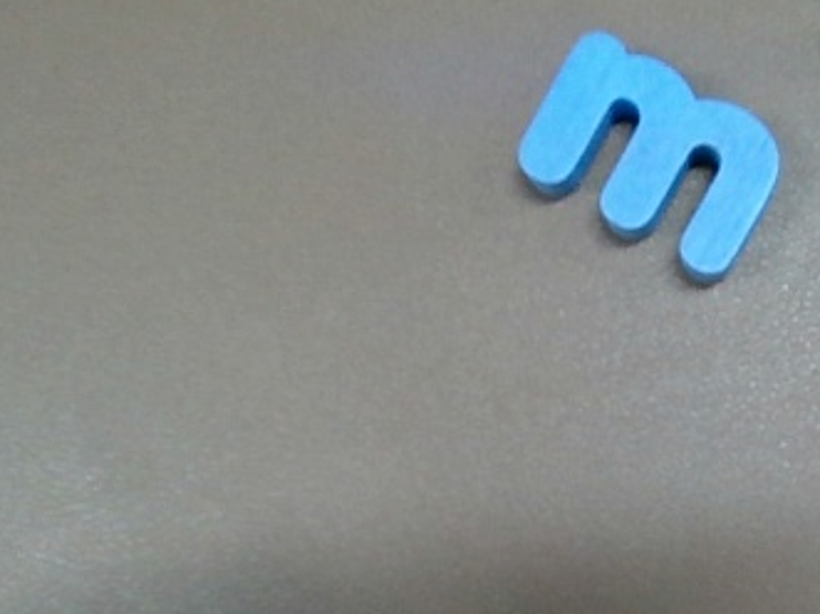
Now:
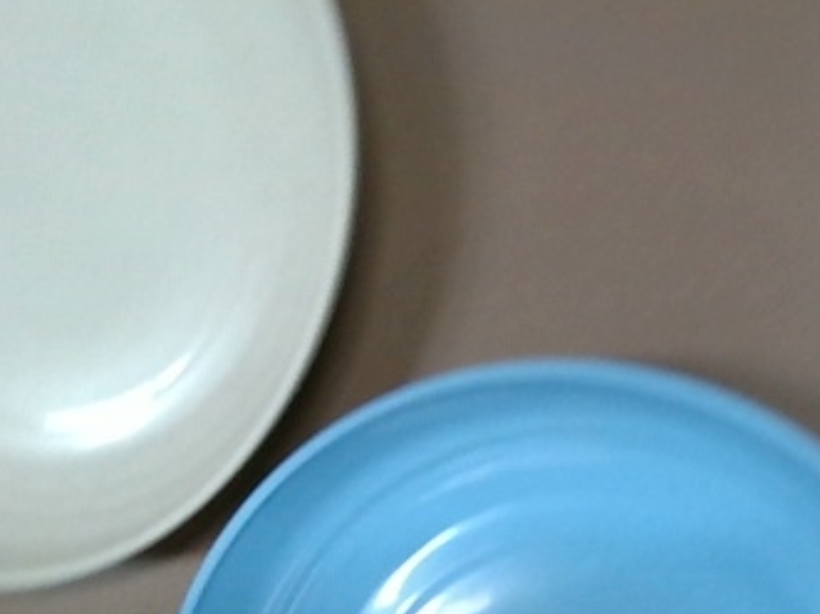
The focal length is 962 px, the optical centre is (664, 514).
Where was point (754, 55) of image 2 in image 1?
out of view
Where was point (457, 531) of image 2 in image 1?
out of view
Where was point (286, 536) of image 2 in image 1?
out of view
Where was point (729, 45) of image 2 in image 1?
out of view
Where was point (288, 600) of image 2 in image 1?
out of view
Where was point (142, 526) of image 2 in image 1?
out of view
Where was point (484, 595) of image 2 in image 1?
out of view
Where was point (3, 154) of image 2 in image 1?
out of view
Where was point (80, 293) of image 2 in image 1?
out of view
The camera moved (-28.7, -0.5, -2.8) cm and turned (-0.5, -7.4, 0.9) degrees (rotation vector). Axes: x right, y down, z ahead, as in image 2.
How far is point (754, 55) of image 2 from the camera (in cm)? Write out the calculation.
Match in image 1: out of view, so can't triangulate
Depth ~ 21.7 cm
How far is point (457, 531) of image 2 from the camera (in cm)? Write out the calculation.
Match in image 1: out of view, so can't triangulate
Depth ~ 22.9 cm
